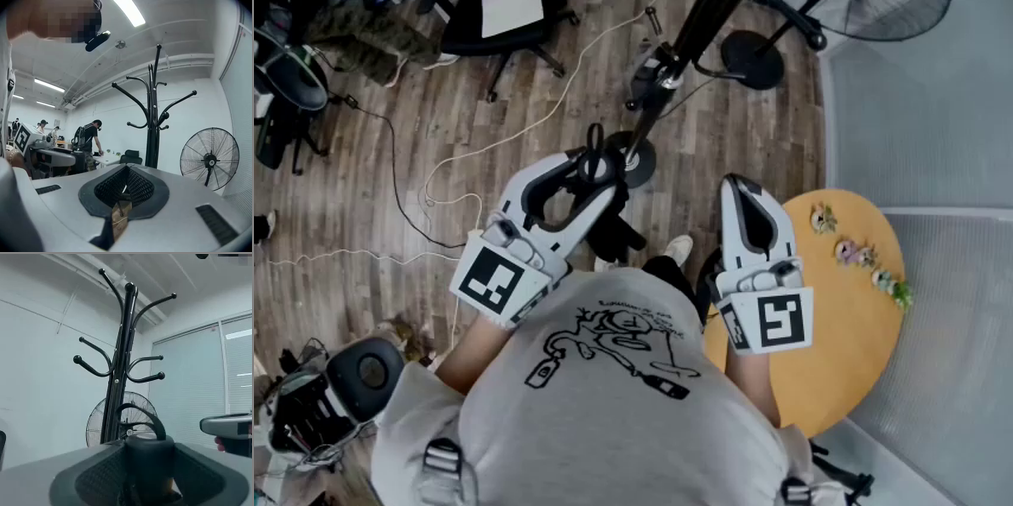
camera proximity pixel (35, 408) vs pixel (65, 415):
pixel (35, 408)
nearer to lens (pixel (31, 383) / the black folded umbrella seen at (147, 461)):
the black folded umbrella seen at (147, 461)
straight-line distance pixel (250, 312) to the black folded umbrella seen at (147, 461):
181 centimetres
depth to pixel (210, 445):
105 centimetres
farther from viewpoint pixel (250, 312) vs pixel (199, 329):
pixel (199, 329)
pixel (170, 405) z-depth:
156 centimetres
